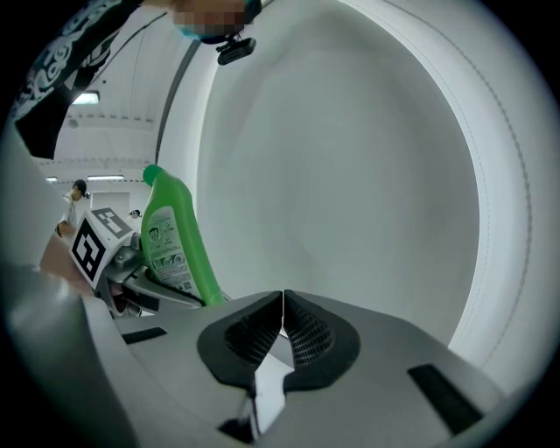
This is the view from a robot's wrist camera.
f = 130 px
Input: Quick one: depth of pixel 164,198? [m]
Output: ~0.141m
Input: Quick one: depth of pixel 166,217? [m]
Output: ~0.142m
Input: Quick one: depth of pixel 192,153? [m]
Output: ~0.570m
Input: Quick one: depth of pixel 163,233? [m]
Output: ~0.140m
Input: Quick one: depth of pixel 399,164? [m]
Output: ~0.141m
